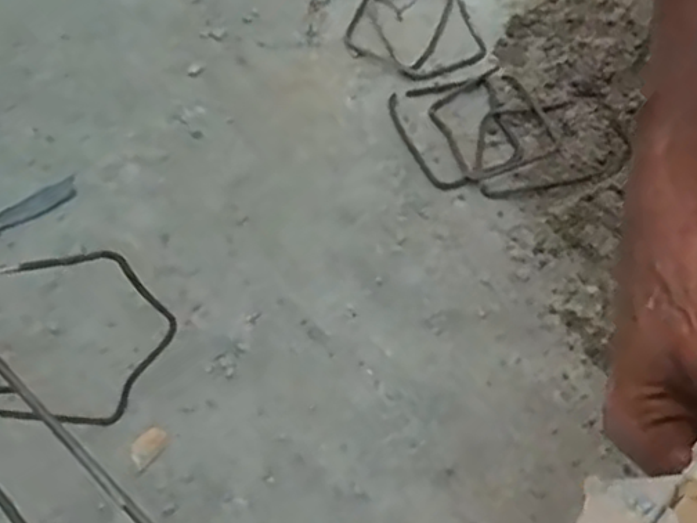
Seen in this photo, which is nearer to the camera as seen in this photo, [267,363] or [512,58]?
[267,363]

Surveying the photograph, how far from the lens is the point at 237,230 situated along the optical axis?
64.4 centimetres

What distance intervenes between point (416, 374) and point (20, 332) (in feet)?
0.87

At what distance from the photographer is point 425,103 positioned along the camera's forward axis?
0.69 m

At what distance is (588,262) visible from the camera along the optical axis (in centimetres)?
59.6

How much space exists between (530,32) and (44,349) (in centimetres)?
44.4

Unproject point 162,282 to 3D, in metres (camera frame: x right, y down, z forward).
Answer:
(-0.125, 0.015, 0.617)

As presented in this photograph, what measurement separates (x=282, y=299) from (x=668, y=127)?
13.30 inches

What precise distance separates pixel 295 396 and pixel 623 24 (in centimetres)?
37.5

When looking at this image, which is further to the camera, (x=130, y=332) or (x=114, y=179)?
(x=114, y=179)

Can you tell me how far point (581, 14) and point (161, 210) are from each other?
36.6cm

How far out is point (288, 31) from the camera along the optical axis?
2.471ft

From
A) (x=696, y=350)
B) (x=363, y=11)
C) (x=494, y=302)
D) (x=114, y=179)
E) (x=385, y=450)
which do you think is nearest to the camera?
(x=696, y=350)

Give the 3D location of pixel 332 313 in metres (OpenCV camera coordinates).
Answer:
(-0.009, 0.035, 0.594)

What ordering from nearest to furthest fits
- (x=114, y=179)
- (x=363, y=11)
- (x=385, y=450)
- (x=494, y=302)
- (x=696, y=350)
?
(x=696, y=350)
(x=385, y=450)
(x=494, y=302)
(x=114, y=179)
(x=363, y=11)

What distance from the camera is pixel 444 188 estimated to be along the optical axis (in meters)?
0.65

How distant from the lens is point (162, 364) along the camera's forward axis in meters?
0.58

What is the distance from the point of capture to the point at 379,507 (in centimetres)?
51.4

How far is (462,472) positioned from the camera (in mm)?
522

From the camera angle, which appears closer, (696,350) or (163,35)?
(696,350)

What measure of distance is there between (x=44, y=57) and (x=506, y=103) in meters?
0.38

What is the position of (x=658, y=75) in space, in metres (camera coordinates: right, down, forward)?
(0.121, -0.072, 0.331)

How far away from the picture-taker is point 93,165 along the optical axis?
0.68 m
